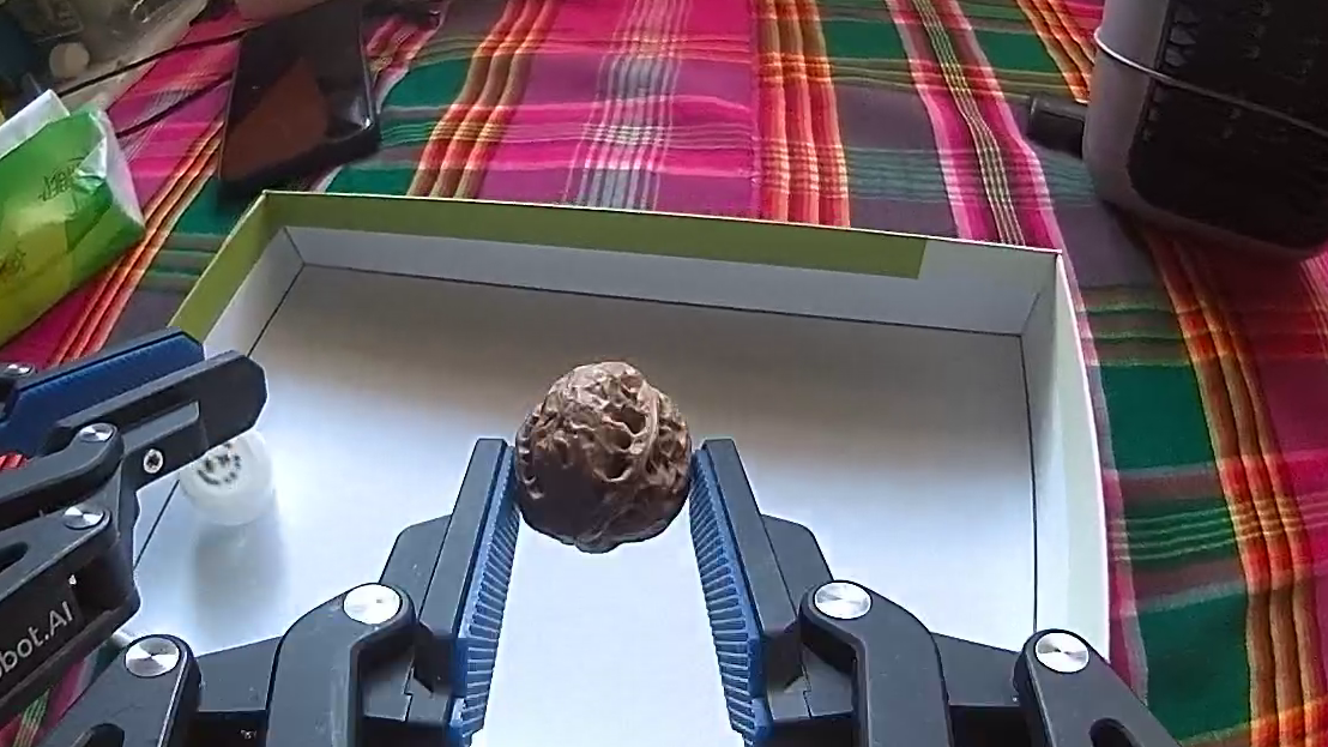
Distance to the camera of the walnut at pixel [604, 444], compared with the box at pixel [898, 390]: closer.
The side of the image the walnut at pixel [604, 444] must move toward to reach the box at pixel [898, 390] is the right.
